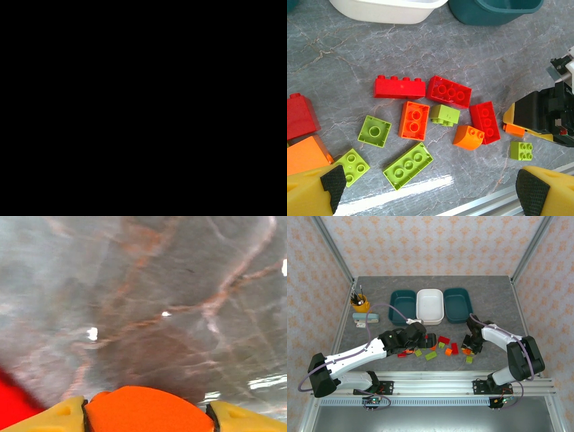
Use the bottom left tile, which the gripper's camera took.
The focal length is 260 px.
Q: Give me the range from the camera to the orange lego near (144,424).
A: 8.0 cm
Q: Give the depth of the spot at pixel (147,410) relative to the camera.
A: 8.5 cm
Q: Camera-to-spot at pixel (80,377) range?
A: 10.5 cm
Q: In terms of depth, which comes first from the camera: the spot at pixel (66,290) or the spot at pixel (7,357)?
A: The spot at pixel (66,290)
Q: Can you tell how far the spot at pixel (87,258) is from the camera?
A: 7.6 cm
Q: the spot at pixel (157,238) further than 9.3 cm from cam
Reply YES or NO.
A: NO
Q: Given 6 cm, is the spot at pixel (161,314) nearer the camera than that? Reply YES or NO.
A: NO
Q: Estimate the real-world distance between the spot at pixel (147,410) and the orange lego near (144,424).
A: 0.5 cm
